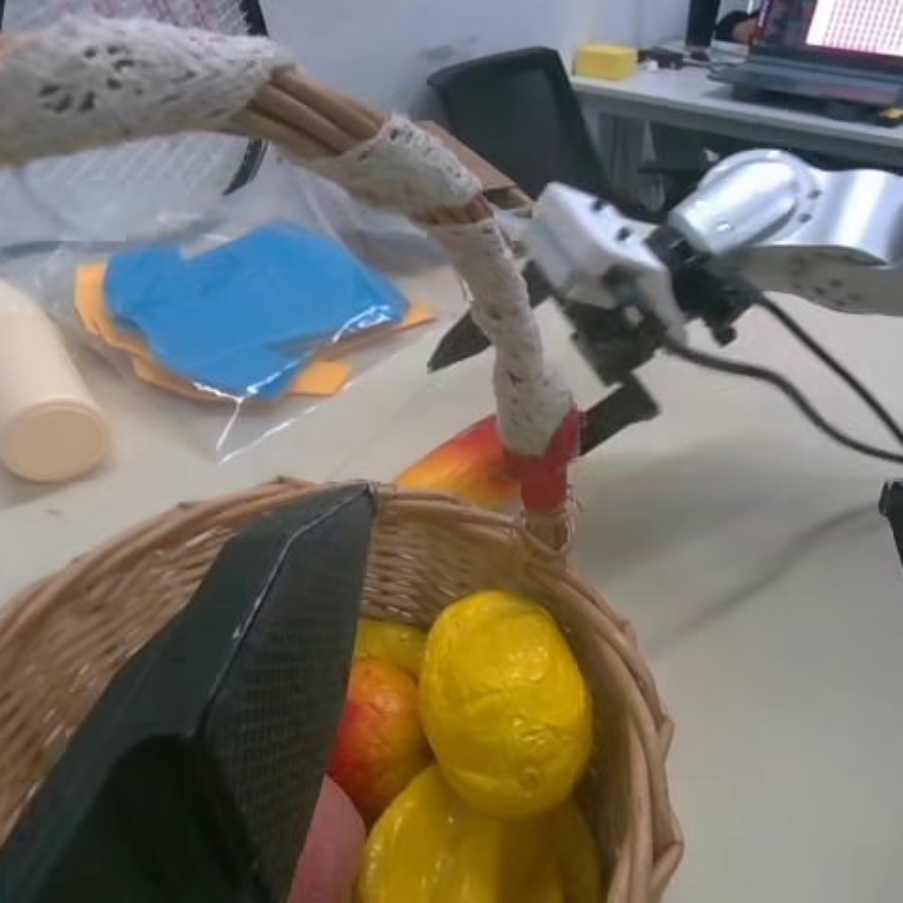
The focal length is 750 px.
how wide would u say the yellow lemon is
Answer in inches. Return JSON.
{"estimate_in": 1.8}

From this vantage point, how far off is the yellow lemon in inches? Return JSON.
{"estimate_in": 7.8}

